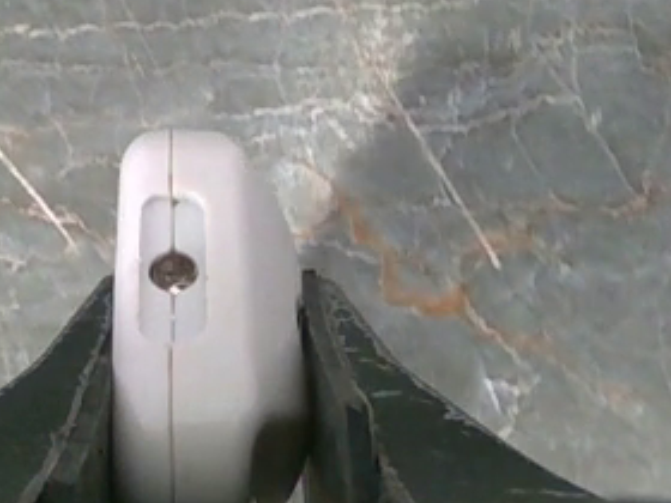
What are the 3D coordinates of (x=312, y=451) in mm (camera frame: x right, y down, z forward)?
(-3, 23, 123)

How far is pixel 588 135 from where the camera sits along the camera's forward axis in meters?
0.182

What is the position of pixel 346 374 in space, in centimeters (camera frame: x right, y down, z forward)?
(0.1, 1.2, 10.6)

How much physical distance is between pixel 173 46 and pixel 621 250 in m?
0.092

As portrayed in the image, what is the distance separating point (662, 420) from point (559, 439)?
0.060ft

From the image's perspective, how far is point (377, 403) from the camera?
0.098 metres

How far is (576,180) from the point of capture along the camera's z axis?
185 millimetres

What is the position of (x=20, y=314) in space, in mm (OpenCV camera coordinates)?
(-71, 14, 228)

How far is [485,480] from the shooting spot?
0.269ft

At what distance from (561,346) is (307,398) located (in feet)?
0.270

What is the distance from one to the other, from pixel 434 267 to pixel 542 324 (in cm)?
2.2

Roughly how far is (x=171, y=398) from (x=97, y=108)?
117 mm

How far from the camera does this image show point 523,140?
0.186m

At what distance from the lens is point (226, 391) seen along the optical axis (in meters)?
0.107

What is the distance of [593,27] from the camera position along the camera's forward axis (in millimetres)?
177

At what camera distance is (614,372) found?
19.1 centimetres

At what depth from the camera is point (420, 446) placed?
0.294 ft

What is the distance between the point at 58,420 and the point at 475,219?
114mm
